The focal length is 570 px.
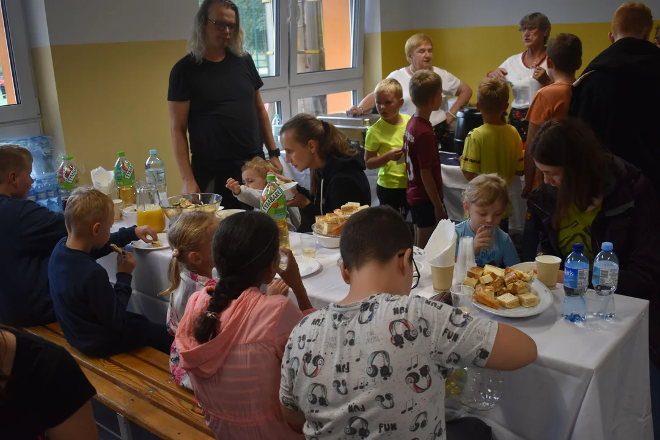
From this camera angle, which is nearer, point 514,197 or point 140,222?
point 140,222

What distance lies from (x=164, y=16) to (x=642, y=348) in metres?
3.57

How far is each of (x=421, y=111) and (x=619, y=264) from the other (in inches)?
57.2

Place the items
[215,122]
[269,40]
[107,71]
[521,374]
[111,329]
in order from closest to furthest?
[521,374] < [111,329] < [215,122] < [107,71] < [269,40]

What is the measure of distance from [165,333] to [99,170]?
50.7 inches

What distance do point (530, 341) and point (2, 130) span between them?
3507 mm

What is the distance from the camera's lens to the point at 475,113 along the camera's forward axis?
363cm

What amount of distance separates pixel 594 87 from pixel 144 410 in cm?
239

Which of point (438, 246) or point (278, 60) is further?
point (278, 60)

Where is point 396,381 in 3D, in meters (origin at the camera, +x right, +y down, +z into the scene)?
(0.13, 0.32, 1.13)

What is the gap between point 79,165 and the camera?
3662 mm

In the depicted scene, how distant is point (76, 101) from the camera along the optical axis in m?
3.62

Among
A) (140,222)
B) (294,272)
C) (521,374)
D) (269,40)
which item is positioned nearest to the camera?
(521,374)

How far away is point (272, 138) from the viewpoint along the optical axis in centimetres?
346

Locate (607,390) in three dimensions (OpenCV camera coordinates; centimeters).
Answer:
(70, 43, 142)

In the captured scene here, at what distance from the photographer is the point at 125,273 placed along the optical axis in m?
2.27

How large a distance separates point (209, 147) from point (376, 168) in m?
1.13

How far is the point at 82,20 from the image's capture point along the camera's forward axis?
355 cm

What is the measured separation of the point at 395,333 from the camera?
112cm

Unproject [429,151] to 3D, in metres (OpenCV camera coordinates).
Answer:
(0.53, -0.36, 3.01)

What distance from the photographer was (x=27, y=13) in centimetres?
354

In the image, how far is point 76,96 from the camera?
3.61 m
